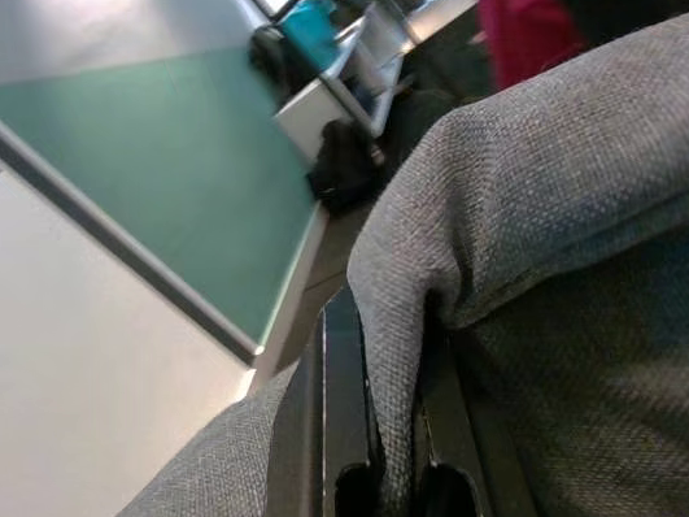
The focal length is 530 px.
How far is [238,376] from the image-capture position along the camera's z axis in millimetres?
1393

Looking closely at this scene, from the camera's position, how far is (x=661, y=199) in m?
0.073

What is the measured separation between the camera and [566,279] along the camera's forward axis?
0.087m

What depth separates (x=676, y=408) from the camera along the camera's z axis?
0.268 feet

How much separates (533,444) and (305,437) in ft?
0.139

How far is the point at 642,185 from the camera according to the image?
0.233 ft

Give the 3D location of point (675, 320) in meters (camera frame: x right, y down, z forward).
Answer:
(0.051, 0.009, 0.083)

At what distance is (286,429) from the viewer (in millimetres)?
71

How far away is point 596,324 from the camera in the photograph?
0.087 m

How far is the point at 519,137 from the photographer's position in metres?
0.078

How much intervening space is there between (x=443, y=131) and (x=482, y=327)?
0.108ft

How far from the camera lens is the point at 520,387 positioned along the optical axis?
9.0cm

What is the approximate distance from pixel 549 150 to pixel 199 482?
8.0 centimetres

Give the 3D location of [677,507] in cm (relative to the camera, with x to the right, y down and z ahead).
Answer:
(5.1, 3.8, 8.4)

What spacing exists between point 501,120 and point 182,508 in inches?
3.30

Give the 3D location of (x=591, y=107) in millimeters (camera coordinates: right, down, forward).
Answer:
(36, -22, 76)
